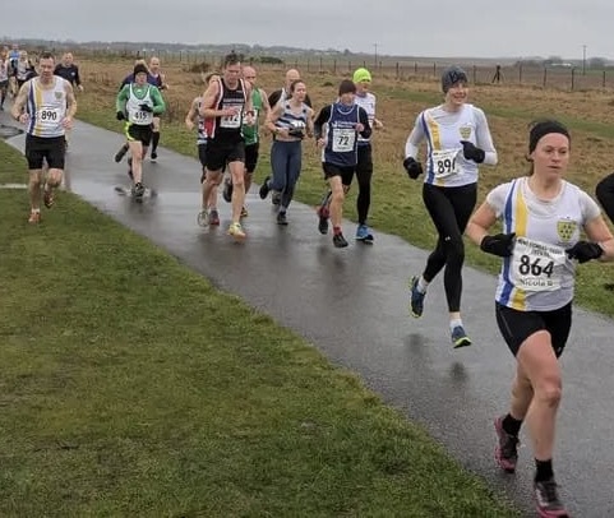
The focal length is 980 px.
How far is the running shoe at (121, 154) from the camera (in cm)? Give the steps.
Edge pixels: (127, 144), (115, 162)
Actual size parallel to the image plane ≈ 38.3 cm
Apparent size = √((127 − 115)² + (162 − 144)²) = 22 px
Depth = focal length × actual size ÷ apparent size = 980 × 38.3 ÷ 22 = 1706.1 cm
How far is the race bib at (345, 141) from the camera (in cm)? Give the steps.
Edge pixels: (343, 128), (343, 152)
Actual size parallel to the image plane ≈ 26.9 cm
Apparent size = 152 − 128 = 24 px
Depth = focal length × actual size ÷ apparent size = 980 × 26.9 ÷ 24 = 1098.4 cm
